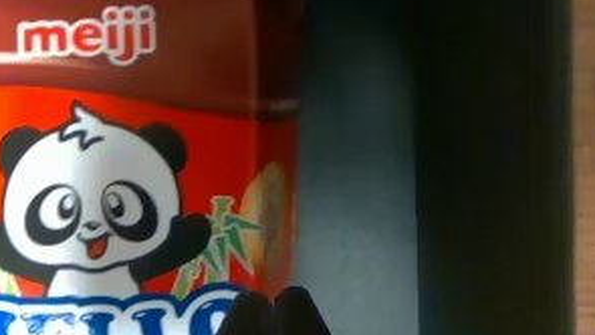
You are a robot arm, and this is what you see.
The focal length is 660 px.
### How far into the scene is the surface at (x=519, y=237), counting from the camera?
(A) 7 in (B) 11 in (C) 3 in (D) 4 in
(D)

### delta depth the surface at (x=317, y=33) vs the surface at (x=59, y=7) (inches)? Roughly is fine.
2 in

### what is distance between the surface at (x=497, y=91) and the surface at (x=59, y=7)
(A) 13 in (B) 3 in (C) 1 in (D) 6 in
(B)

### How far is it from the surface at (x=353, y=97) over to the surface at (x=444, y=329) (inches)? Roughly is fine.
2 in

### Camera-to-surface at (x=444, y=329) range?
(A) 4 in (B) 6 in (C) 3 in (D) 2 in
(B)

